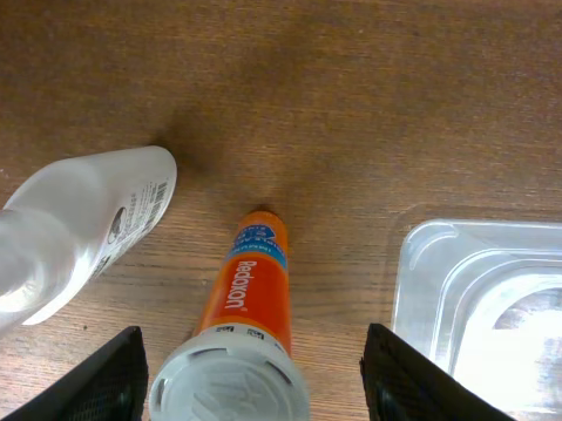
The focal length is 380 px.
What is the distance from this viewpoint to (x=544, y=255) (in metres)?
0.211

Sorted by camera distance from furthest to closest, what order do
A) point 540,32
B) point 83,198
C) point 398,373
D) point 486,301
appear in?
point 486,301, point 540,32, point 83,198, point 398,373

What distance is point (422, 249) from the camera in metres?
0.212

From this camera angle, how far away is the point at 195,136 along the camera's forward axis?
200 mm

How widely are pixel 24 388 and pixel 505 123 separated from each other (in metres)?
0.324

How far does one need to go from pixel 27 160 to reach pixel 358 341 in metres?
0.215

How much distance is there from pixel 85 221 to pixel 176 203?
9.6 centimetres

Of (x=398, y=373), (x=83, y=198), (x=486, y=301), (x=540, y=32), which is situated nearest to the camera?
(x=398, y=373)

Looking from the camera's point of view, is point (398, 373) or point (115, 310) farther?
point (115, 310)

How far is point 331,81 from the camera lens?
19.4cm

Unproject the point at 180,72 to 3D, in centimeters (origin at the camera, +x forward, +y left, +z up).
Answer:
(19.3, 5.2, 7.1)

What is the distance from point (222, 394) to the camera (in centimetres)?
7.7

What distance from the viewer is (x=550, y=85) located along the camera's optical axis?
0.194 meters

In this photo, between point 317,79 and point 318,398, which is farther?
point 318,398

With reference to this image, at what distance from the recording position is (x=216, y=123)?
0.651 feet

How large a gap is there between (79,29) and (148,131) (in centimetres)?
6.2

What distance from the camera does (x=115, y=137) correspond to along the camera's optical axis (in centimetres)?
20.1

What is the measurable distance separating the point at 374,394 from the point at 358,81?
5.98 inches

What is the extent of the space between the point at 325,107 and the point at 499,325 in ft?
0.511

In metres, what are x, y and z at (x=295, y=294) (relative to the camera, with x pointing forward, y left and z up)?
(0.219, -0.008, -0.048)

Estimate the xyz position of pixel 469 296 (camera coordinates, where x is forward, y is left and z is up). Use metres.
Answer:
(0.216, -0.104, -0.047)

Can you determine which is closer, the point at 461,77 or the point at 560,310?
the point at 461,77

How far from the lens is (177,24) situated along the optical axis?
7.42 inches
